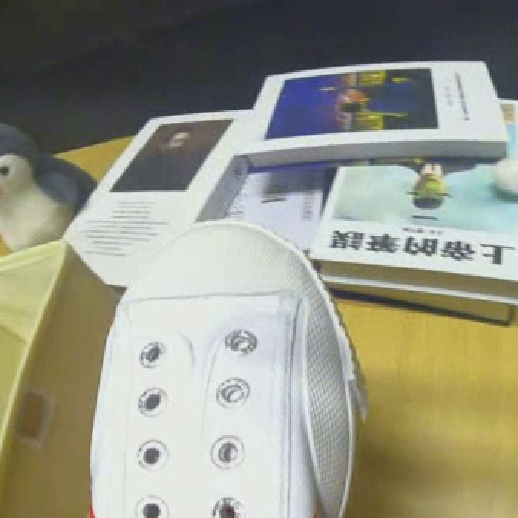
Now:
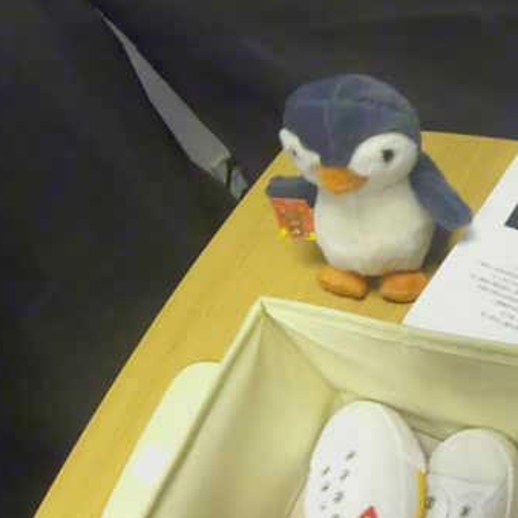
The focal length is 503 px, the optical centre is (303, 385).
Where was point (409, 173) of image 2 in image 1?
[32, 177]
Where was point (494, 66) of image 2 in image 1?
[138, 74]
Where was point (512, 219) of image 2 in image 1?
[115, 186]
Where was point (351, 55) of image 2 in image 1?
[42, 95]
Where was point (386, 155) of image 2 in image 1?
[3, 170]
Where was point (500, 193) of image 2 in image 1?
[113, 171]
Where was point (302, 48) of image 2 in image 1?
[9, 97]
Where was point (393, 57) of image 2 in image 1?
[69, 88]
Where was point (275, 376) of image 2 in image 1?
out of view
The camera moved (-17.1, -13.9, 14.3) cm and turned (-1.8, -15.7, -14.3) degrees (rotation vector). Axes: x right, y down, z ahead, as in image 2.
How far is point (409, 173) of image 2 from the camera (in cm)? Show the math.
Match in image 1: (32, 177)
Lens distortion: too large to triangulate
Depth by eye ≈ 34.3 cm
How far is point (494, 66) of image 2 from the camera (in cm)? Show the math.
Match in image 1: (138, 74)
Lens distortion: too large to triangulate
Depth by eye ≈ 45.0 cm
